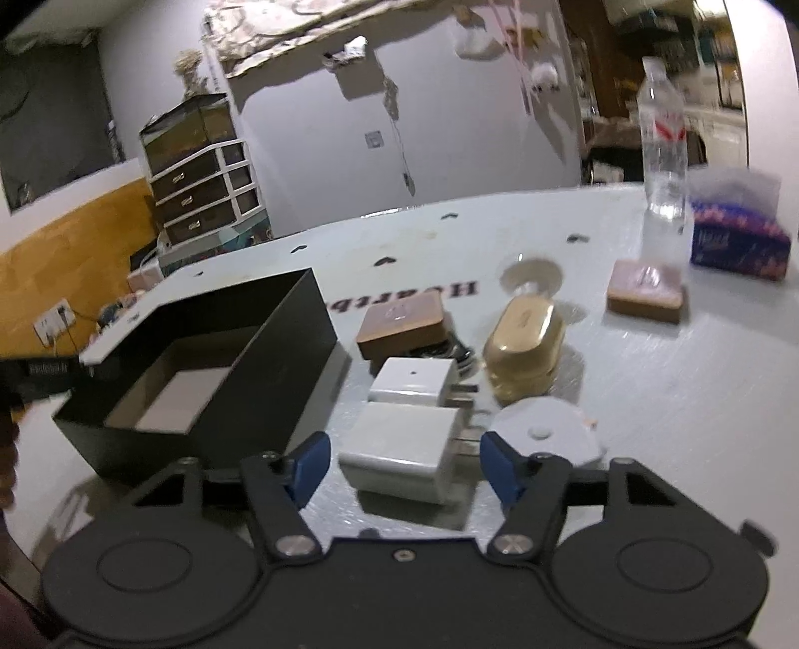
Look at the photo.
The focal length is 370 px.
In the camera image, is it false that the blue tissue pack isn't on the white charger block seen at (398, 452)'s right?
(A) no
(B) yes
B
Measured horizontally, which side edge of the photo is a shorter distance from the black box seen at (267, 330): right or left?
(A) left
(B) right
A
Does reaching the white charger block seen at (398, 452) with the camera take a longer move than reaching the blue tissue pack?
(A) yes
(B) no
B
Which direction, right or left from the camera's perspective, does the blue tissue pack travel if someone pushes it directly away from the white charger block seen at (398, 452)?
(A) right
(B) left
A
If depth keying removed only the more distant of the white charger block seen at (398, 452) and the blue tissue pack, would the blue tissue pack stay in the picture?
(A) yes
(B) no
B
